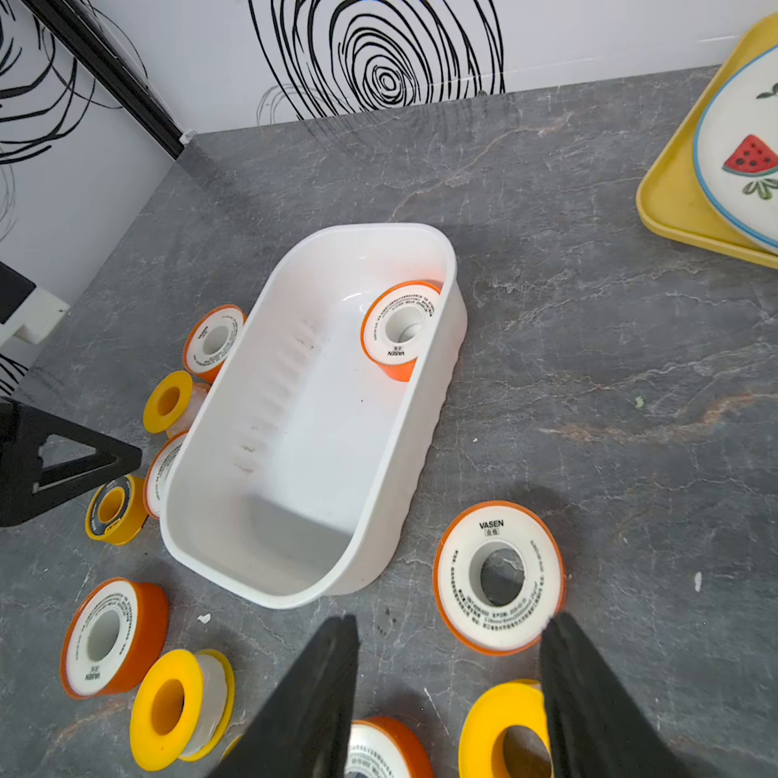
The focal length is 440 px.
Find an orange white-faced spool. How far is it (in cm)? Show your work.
Pixel: (397, 325)
Edges: (378, 365), (420, 281)
Size in the image = sqrt((420 - 378)^2 + (365 - 281)^2) = 94 px
True size: about 7.0 cm
Depth = focal length * true size / size in the image = 440 * 7.0 / 94 = 32.8 cm
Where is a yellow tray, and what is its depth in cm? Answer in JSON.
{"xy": [677, 214], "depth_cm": 30.3}
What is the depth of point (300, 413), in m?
0.361
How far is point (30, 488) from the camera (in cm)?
26.6
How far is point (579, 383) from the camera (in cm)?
28.7
